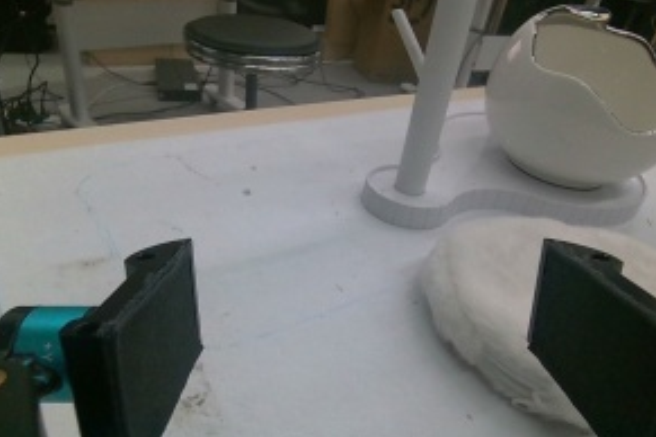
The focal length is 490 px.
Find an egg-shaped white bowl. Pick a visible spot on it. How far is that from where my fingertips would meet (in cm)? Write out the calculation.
Where the fingertips would meet: at (364, 298), depth ≈ 11.4 cm
Egg-shaped white bowl: at (589, 109), depth ≈ 29.4 cm
Ahead = object depth - fingertip depth = 29.4 - 11.4 = 18.0 cm
Right of the fingertips ≈ 15.2 cm
Down from the fingertips ≈ -10.3 cm
Straight-line distance = √(ahead² + right² + down²) = √(18.0² + 15.2² + (-10.3)²) = 25.7 cm
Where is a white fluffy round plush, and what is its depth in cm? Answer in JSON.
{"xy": [479, 273], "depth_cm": 24.4}
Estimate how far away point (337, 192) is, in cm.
33.0
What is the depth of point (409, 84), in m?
2.629
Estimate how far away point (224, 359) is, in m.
0.206
